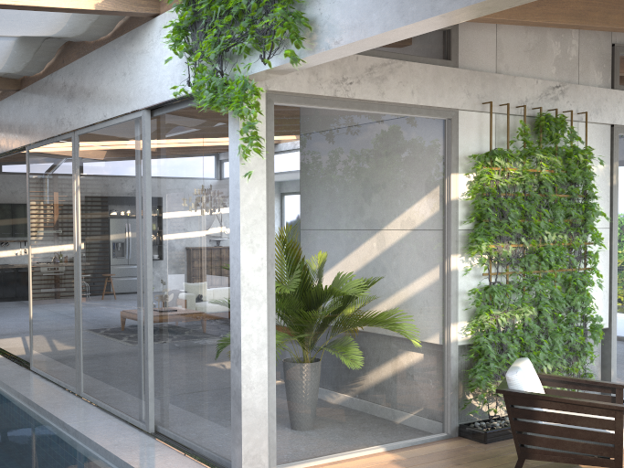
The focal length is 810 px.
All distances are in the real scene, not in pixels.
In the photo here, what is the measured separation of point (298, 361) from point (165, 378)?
4.86 ft

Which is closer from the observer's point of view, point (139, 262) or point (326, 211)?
point (326, 211)

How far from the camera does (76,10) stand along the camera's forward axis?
20.1 feet

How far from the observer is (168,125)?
21.5ft

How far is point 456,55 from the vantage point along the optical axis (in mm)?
6558

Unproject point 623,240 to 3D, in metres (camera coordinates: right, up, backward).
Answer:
(2.99, -0.07, -7.87)

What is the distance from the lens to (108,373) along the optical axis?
24.8 ft

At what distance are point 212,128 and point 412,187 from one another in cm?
162

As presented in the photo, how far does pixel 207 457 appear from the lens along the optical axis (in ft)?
19.8

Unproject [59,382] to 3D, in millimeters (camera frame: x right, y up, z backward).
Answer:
(-2777, -1635, -8795)

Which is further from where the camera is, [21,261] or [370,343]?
[21,261]

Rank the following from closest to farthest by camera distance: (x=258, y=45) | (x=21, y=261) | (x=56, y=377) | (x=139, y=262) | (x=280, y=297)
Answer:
(x=258, y=45), (x=280, y=297), (x=139, y=262), (x=56, y=377), (x=21, y=261)

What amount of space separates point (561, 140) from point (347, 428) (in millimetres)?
3113

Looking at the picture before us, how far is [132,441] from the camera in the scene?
655cm

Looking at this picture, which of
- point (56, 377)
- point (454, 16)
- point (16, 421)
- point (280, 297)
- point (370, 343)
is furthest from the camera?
point (56, 377)

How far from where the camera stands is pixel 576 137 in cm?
703

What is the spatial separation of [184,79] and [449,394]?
10.7ft

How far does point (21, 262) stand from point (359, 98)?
1540 cm

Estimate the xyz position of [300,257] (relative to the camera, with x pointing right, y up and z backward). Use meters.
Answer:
(-0.09, -0.17, -5.77)

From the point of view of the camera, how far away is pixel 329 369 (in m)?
5.92

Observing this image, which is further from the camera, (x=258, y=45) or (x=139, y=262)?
(x=139, y=262)

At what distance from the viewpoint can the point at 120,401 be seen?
7.33 meters

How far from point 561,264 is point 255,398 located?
10.1ft
